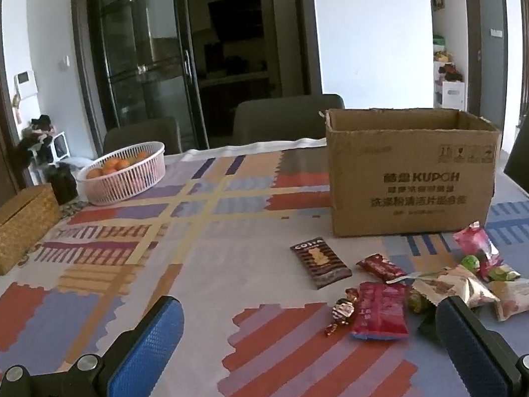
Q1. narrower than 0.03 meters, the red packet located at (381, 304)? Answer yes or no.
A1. no

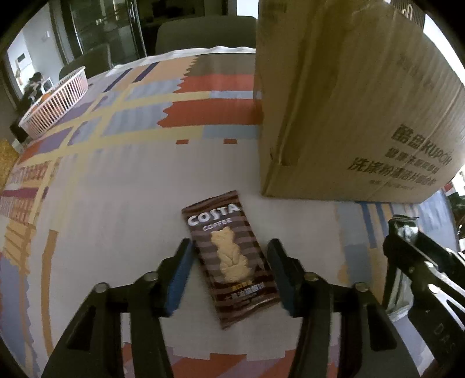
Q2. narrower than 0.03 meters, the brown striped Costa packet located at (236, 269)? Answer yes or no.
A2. no

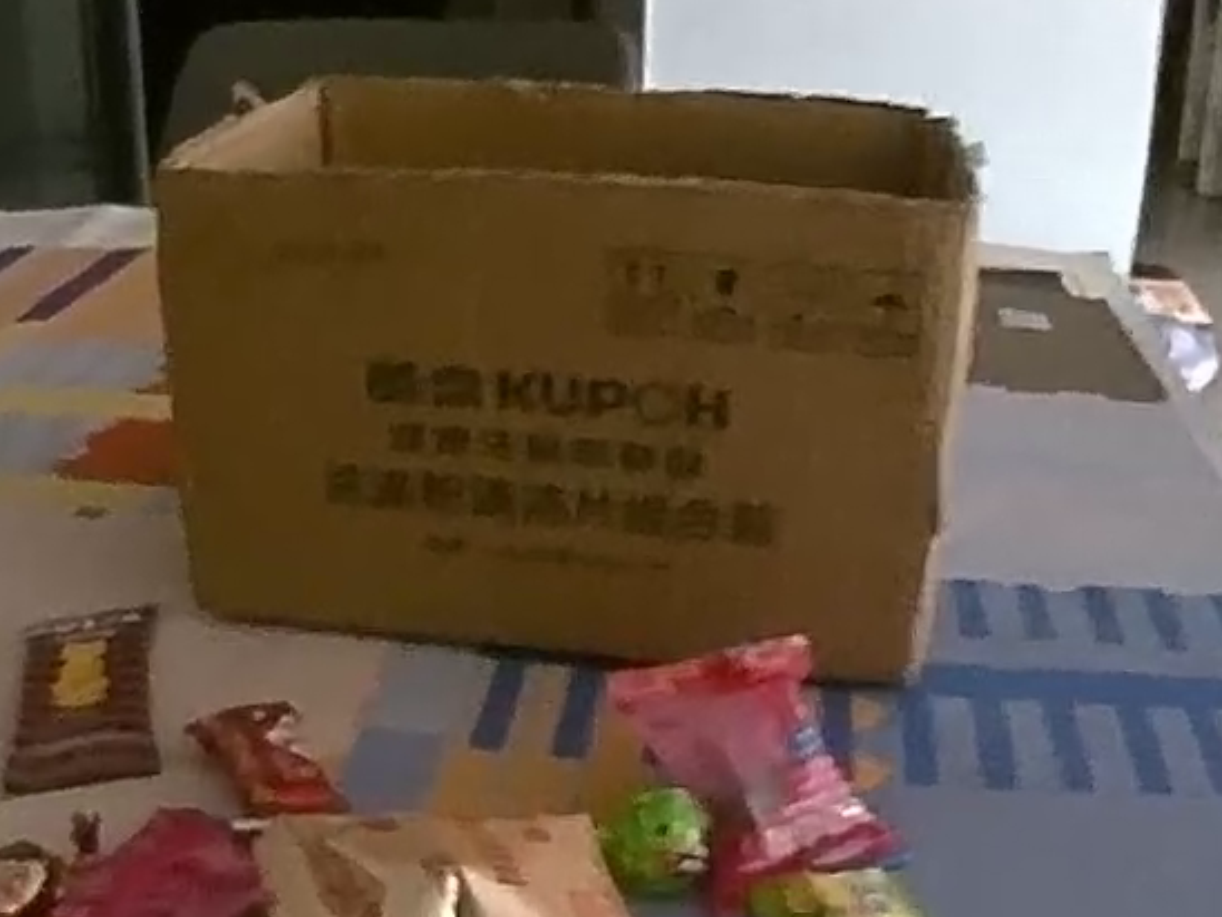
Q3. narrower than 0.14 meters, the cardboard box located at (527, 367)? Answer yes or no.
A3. no

